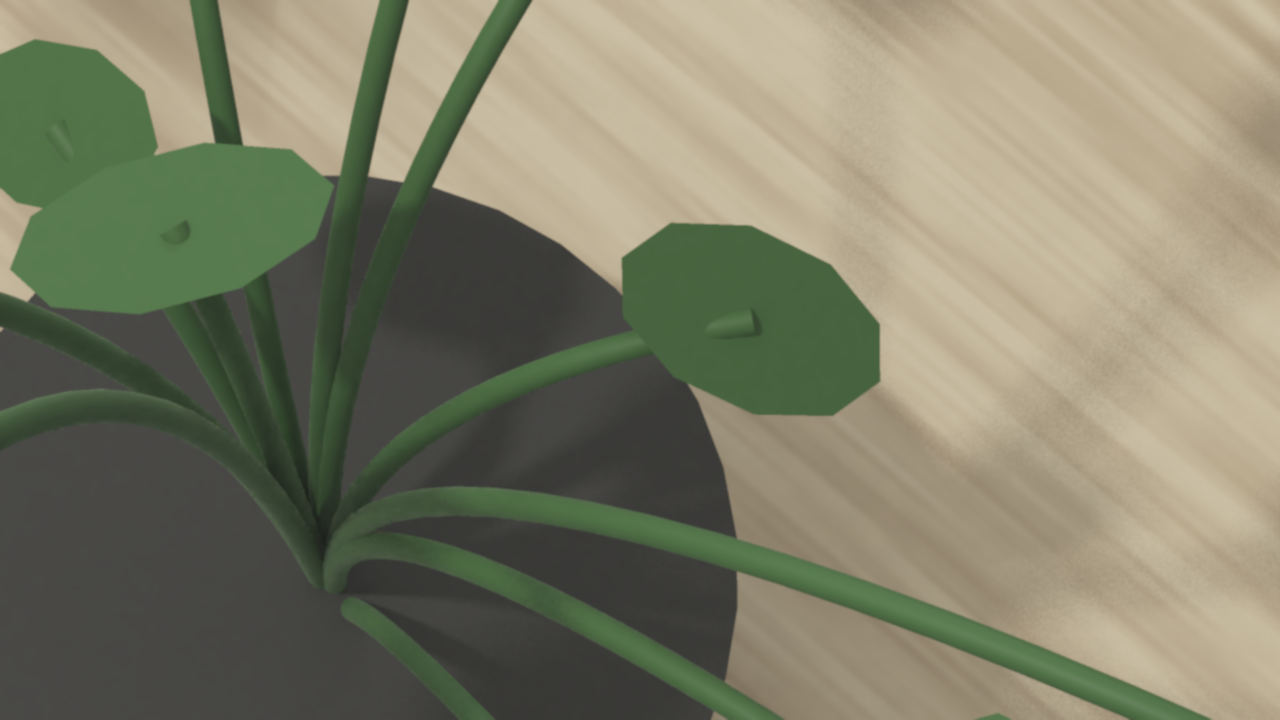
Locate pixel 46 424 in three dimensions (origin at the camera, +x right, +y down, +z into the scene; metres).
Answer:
(-0.066, 0.007, 0.485)

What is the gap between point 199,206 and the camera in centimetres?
56.3

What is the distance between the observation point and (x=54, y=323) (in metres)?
0.526

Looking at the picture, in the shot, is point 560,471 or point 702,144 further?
point 702,144

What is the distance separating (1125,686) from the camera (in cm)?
51.3

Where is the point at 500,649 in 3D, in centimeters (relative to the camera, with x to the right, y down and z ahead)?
(-2.3, 4.8, 72.4)

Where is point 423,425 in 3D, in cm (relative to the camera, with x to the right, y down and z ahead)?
(-3.1, 0.9, 63.3)

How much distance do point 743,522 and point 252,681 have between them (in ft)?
0.522

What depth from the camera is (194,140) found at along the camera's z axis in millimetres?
874

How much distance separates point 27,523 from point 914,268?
0.214m

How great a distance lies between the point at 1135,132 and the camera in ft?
2.870

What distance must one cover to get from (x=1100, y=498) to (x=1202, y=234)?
0.058 meters

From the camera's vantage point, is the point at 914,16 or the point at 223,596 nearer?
the point at 223,596

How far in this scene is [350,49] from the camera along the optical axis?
0.879 meters

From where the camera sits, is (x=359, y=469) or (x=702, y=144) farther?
(x=702, y=144)

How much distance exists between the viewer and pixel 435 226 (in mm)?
741

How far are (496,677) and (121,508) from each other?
0.226 feet

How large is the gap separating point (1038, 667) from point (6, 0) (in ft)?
1.374

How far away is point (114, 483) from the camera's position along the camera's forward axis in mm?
731

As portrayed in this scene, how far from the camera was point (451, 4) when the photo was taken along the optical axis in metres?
0.881

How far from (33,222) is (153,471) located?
17.1 centimetres
